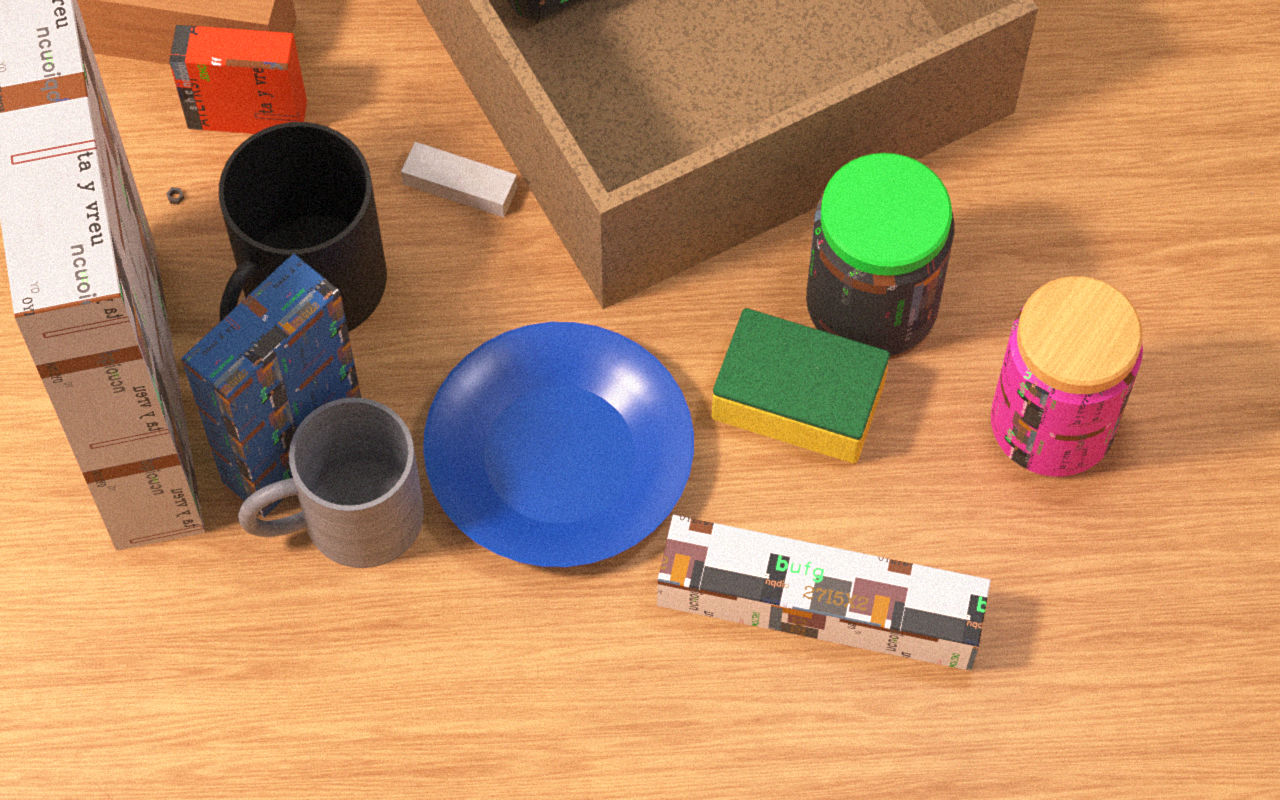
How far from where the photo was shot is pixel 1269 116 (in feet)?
5.90

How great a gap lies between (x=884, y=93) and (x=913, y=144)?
0.09 meters

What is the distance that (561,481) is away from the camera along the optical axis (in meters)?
1.68

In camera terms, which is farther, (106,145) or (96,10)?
(96,10)

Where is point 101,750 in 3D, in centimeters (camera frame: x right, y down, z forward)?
(-31.0, 20.2, 161.3)

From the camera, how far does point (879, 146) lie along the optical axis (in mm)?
1742

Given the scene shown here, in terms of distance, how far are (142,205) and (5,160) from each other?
0.28 metres

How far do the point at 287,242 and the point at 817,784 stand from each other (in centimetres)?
47.8

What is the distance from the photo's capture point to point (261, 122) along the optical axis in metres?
1.78

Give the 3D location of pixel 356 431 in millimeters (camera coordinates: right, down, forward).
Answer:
(-167, 19, 1651)

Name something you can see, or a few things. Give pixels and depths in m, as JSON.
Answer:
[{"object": "jar", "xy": [880, 252], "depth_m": 1.621}]

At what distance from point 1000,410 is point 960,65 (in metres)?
0.21

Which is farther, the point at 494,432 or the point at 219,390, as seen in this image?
the point at 494,432

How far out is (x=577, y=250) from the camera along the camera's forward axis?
1730 mm

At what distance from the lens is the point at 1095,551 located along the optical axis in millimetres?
1667

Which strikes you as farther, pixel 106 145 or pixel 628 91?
pixel 628 91

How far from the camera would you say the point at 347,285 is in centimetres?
168.3

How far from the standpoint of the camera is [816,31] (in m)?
1.82
